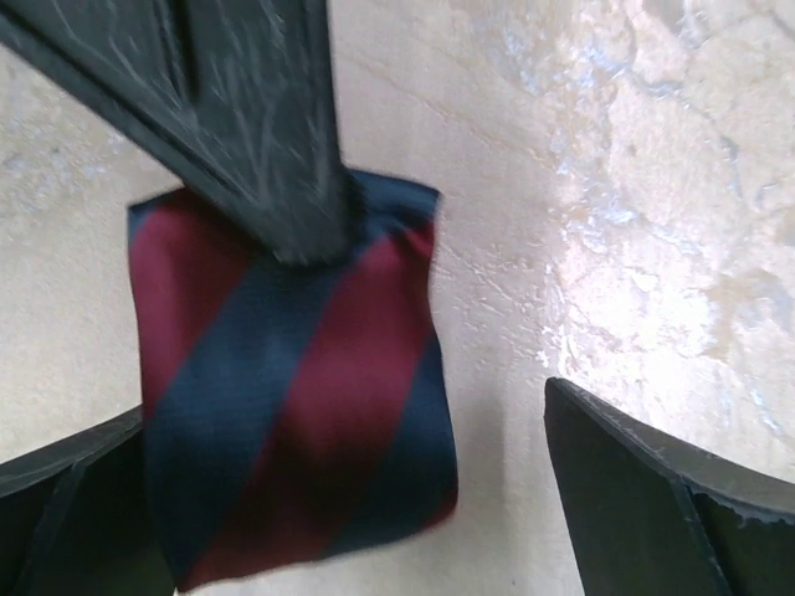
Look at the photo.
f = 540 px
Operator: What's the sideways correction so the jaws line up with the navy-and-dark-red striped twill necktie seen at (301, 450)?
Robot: 1.0 centimeters left
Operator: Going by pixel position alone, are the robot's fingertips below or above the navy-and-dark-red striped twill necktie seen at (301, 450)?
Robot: above
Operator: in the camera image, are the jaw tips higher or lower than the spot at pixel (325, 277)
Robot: lower
